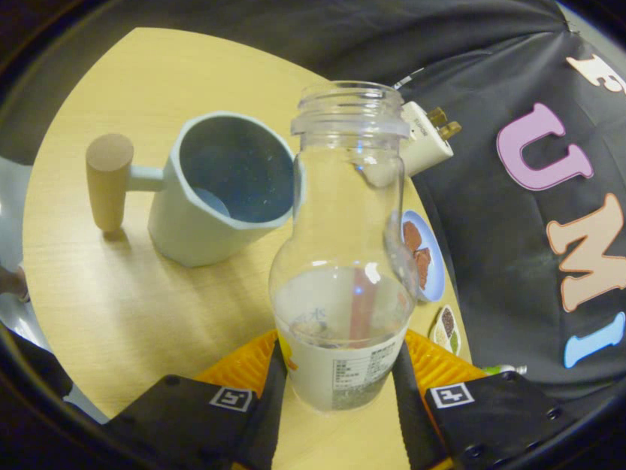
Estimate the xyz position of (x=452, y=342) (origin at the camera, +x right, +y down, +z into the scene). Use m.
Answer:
(0.290, 0.269, 0.418)

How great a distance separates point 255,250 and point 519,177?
0.78m

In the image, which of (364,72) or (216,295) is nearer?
(216,295)

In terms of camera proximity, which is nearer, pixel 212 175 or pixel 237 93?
pixel 212 175

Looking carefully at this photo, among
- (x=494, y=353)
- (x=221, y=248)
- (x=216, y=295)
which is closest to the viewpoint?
(x=221, y=248)

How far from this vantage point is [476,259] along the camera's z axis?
66.6cm

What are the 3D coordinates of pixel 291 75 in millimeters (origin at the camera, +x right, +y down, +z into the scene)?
(-63, -413, 445)

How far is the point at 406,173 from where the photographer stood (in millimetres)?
406

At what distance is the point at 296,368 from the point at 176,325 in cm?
11.7

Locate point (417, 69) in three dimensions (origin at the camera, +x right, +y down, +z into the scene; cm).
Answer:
(36.5, -71.7, 65.4)

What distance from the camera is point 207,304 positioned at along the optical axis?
0.610ft

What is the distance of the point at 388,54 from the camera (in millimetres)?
571

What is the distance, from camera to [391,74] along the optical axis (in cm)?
68.0

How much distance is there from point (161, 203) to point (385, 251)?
12.7 centimetres

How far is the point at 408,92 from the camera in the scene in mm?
796

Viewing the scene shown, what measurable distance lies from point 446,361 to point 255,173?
0.19 metres

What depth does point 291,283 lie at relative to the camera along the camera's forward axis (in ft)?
0.29

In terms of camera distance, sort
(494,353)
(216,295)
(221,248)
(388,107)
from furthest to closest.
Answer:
1. (494,353)
2. (216,295)
3. (221,248)
4. (388,107)

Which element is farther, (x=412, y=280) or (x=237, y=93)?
(x=237, y=93)

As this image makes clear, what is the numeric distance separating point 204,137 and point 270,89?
0.32 meters

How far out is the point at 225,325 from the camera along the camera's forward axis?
0.610 ft

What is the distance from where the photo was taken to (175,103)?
240mm

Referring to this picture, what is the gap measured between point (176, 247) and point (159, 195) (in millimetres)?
47
